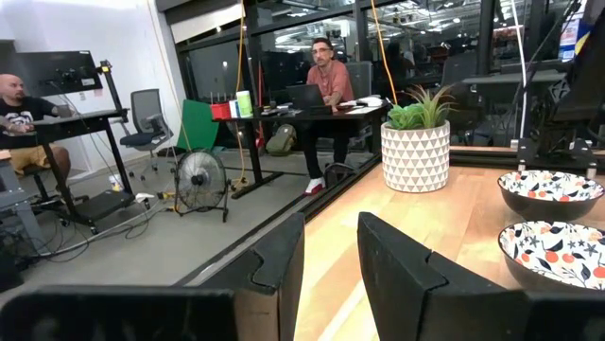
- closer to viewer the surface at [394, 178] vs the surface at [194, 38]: the surface at [394, 178]
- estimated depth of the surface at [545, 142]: 23.8 in
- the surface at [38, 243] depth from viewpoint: 90.5 in
